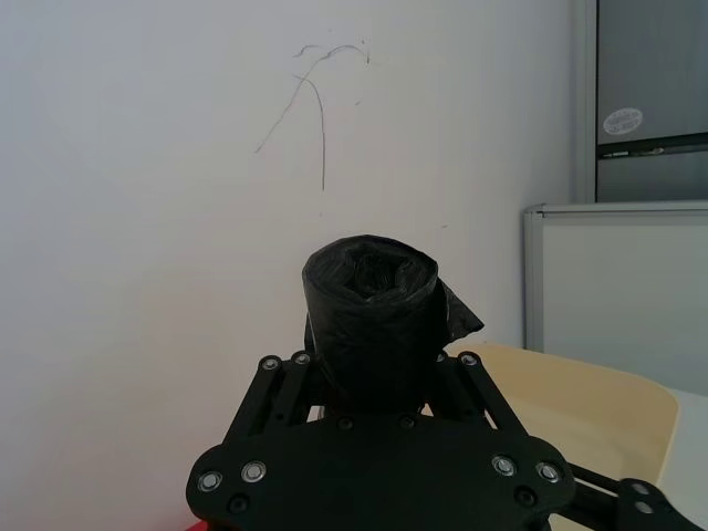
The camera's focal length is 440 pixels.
Find the real distance, not the image one, between the spot at pixel (215,437) and the spot at pixel (690,321). Answer in inches. 29.1 inches
Camera distance of the spot at pixel (571,146), in inches? 37.3 inches
What's the z-distance of the spot at pixel (215,437) from the camera, in inches? 15.0 inches
